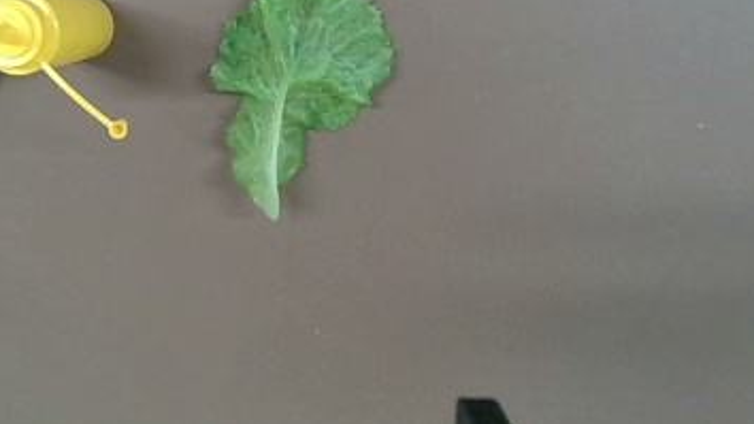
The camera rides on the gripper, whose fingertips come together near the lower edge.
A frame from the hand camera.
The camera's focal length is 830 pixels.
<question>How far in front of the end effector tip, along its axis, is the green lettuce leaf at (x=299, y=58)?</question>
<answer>418 millimeters</answer>
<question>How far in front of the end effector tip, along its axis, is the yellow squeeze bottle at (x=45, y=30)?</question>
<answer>292 millimeters</answer>
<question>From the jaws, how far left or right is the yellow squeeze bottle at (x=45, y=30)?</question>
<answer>left 110 millimeters</answer>
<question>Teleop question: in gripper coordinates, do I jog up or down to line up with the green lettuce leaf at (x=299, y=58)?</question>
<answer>up</answer>
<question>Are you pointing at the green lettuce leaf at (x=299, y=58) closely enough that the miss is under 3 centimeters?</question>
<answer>no</answer>
